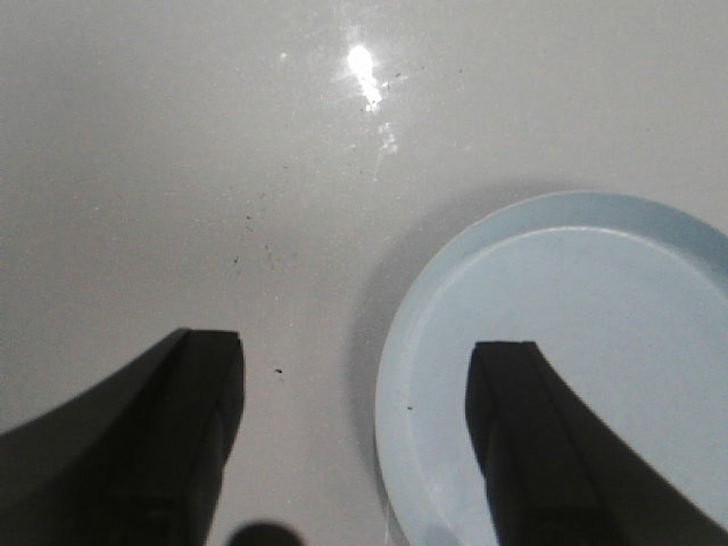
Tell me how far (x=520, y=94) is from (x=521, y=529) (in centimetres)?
22.7

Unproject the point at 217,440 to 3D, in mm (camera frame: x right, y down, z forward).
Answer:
(-23, 31, 89)

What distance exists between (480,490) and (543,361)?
0.499 feet

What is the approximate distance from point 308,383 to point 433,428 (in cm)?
5.7

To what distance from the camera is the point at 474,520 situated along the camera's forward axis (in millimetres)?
232

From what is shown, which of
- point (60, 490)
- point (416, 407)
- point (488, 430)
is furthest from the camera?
point (416, 407)

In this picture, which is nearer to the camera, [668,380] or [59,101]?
[668,380]

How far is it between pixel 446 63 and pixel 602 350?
0.150 m

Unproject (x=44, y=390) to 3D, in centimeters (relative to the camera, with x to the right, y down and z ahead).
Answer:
(-13.8, 6.2, 24.2)

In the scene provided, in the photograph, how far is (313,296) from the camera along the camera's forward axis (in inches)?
9.80

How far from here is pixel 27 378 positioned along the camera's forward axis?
24.3 centimetres

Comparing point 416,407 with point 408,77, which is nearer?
point 416,407

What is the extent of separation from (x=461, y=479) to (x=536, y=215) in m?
0.119

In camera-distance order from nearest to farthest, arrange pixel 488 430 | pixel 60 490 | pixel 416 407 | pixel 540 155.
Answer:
1. pixel 60 490
2. pixel 488 430
3. pixel 416 407
4. pixel 540 155

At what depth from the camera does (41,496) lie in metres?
0.062

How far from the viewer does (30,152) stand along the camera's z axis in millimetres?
263

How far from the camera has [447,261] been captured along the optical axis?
0.250m

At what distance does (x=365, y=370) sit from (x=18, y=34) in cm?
23.4

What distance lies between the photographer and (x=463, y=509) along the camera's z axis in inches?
9.16

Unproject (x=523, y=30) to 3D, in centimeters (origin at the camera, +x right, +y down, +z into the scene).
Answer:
(7.7, -10.6, 27.3)

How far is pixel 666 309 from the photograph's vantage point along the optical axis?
24.7cm

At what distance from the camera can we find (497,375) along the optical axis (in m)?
0.098

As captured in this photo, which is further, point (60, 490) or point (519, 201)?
point (519, 201)
